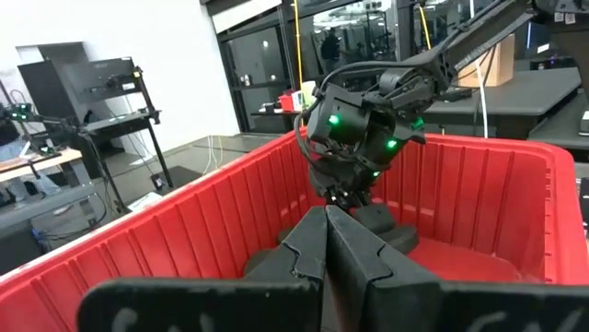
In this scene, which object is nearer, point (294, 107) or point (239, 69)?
point (294, 107)

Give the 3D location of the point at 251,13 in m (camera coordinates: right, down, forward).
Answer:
(-0.761, -2.615, 4.975)

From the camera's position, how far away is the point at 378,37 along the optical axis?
3.964 metres

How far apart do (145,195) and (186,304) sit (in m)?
3.551

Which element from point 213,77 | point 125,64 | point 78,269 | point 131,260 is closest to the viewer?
point 78,269

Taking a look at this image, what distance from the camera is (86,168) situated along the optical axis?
271.1 cm

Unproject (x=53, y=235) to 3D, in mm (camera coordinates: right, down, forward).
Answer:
(-2000, 544, 2421)

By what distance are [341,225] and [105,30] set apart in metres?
5.083

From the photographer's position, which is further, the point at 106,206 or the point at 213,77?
the point at 213,77

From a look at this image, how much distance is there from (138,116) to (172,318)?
10.886 feet

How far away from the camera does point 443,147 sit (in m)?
0.489

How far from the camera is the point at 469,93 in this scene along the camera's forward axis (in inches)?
39.03

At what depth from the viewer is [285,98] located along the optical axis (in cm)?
267.6

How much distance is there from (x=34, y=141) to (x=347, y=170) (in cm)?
338.5

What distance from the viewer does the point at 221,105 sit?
5549mm

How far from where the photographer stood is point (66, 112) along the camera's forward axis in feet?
10.488

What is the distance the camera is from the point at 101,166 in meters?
2.933

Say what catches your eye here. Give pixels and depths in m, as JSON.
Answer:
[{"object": "bin", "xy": [259, 205], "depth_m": 0.552}]
